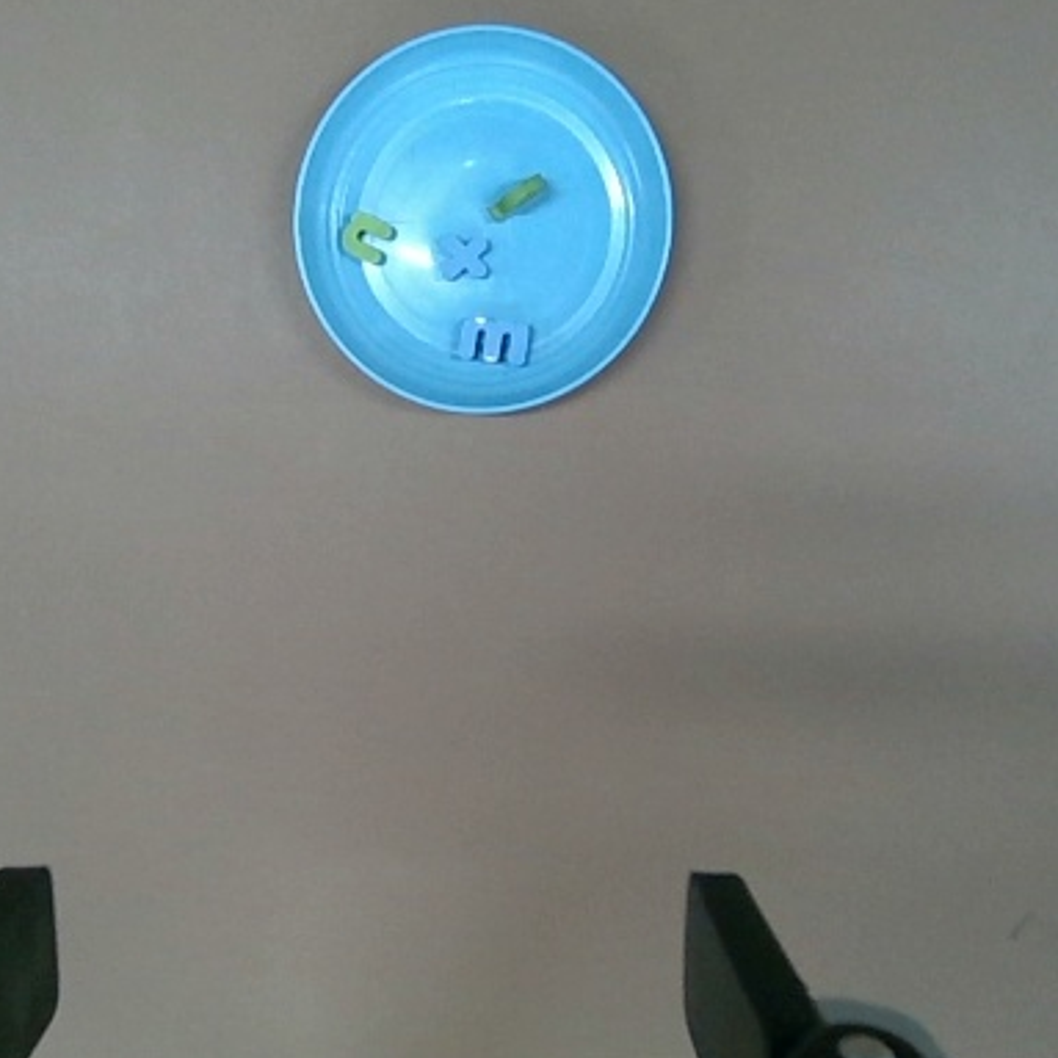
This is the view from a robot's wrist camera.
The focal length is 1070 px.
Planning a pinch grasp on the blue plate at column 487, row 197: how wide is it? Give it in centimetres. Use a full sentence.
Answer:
From the image, the width of the blue plate at column 487, row 197 is estimated at 19.7 centimetres.
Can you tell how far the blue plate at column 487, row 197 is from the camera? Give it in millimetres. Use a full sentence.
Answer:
The z-distance from the camera to the blue plate at column 487, row 197 is 579 millimetres.
